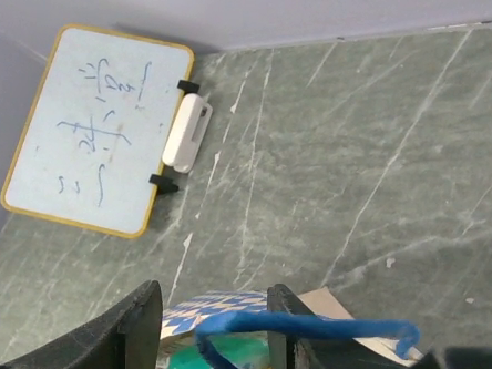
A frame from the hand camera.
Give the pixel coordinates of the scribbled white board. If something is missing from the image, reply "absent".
x=100, y=130

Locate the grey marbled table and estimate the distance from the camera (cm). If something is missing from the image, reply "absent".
x=399, y=141, 44.8 cm

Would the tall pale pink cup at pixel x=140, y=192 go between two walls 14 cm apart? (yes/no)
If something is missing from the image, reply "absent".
absent

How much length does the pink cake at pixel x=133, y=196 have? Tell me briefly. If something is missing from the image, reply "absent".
absent

